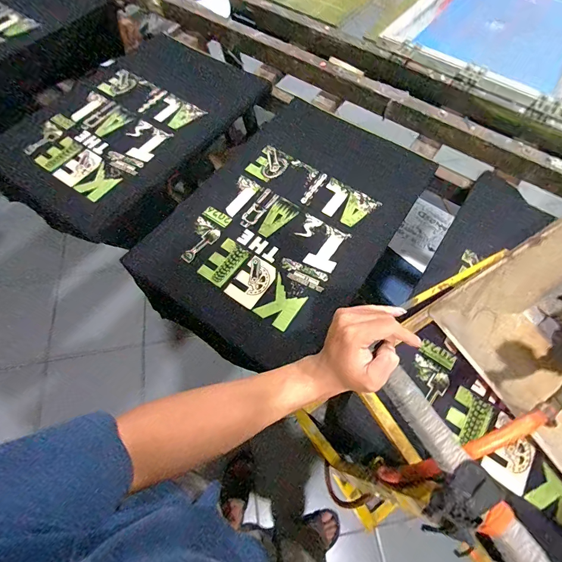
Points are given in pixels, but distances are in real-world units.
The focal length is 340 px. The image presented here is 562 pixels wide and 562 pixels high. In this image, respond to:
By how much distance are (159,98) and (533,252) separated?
910 mm

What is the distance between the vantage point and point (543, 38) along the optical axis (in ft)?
3.19

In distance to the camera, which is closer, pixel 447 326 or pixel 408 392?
pixel 408 392

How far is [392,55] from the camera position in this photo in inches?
33.75

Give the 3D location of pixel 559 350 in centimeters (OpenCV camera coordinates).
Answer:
(38.3, 9.5, 46.7)

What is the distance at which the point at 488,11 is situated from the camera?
0.99 metres

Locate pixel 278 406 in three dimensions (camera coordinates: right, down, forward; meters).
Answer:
(-0.002, 0.142, 0.398)

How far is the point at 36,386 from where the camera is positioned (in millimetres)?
1541

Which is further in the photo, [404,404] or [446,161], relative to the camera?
[446,161]

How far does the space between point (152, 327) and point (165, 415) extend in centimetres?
122.8

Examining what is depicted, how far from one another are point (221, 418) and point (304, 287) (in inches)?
11.96

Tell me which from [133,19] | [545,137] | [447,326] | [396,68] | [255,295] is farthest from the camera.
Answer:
[133,19]

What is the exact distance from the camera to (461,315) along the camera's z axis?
1.784ft

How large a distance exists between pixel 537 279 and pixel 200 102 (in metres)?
0.84

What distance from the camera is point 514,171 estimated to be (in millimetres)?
750

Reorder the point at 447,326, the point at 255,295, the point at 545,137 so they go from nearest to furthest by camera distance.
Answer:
the point at 447,326
the point at 255,295
the point at 545,137

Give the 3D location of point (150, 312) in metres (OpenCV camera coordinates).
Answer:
(-0.577, 0.137, 1.547)

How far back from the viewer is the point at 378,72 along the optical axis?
886 mm

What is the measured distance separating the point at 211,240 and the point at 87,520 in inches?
18.15

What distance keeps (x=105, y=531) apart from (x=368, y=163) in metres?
0.77

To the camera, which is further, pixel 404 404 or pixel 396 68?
pixel 396 68

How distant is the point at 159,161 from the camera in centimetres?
80.0

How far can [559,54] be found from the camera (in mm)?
964
